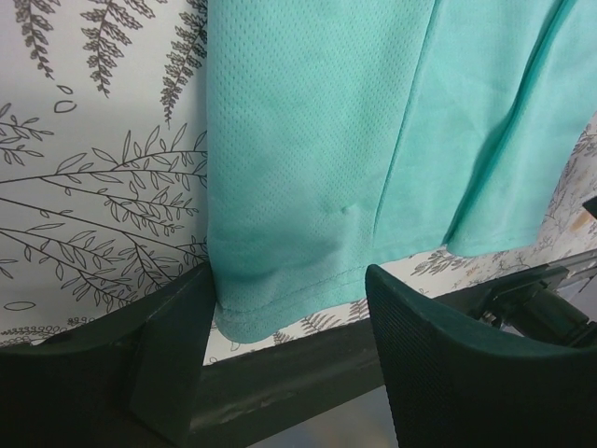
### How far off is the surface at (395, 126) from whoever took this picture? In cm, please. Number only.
14.0

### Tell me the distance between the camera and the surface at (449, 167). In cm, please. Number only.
19.7

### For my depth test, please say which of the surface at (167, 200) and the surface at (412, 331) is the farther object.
surface at (167, 200)

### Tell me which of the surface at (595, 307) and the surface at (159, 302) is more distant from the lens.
surface at (595, 307)

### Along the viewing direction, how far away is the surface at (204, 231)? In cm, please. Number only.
13.8

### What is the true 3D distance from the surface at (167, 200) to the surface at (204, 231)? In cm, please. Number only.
2.1

